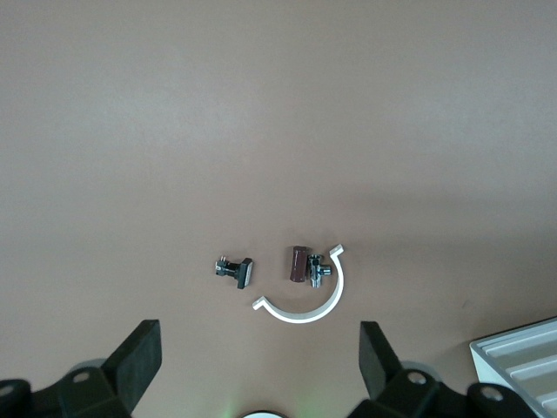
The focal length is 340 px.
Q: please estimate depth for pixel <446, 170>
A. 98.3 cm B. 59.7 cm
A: B.
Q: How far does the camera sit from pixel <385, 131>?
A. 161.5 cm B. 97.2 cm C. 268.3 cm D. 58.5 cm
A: D.
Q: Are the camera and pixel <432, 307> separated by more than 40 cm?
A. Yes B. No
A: A.
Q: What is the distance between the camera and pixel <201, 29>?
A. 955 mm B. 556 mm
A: B.
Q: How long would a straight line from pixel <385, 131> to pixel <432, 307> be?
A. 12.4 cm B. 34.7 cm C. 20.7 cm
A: B.
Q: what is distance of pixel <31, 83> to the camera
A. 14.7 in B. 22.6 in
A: B.
